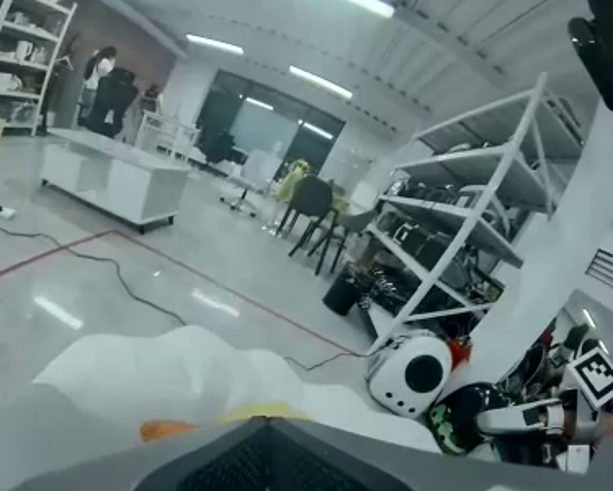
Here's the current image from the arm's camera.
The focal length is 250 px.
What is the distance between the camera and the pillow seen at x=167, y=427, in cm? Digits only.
22.0
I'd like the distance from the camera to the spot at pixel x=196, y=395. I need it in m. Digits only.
0.356
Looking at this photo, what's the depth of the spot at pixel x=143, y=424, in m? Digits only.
0.218
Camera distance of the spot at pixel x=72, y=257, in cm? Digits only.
83.3
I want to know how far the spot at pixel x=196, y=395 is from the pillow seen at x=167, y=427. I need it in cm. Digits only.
14.4
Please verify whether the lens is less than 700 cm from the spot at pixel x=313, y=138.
yes
